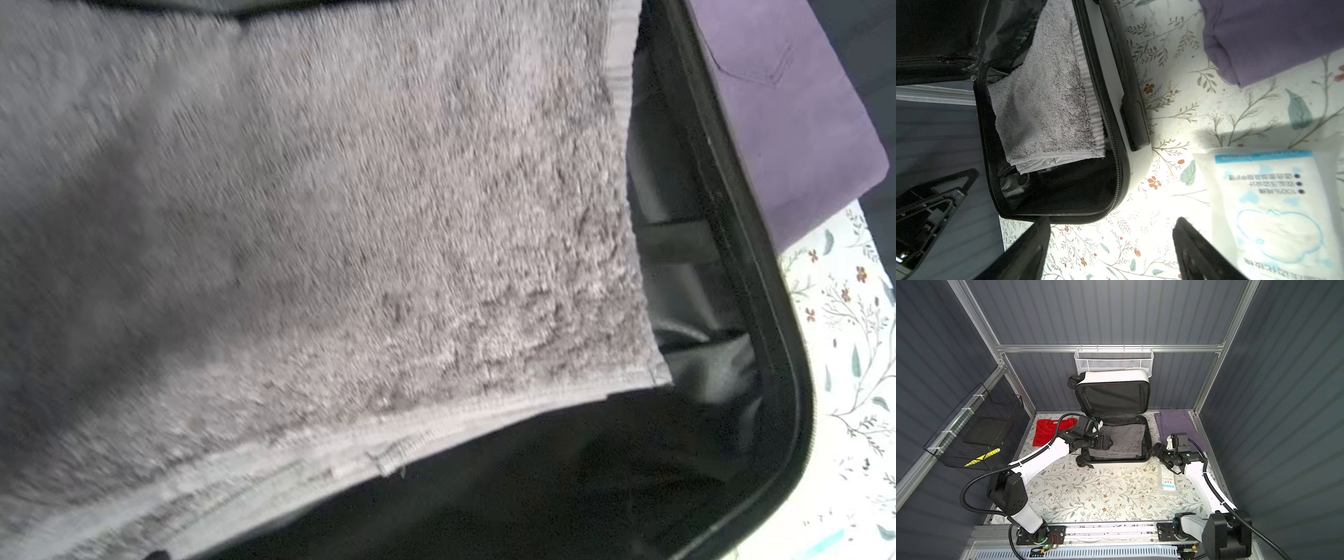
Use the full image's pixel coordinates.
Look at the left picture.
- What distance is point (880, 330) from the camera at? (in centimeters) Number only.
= 47.9
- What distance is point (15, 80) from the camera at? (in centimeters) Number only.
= 14.1
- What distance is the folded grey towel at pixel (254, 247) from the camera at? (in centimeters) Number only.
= 18.7
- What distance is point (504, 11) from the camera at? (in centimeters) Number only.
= 24.4
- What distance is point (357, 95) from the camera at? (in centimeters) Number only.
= 22.0
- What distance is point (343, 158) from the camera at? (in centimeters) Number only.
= 21.2
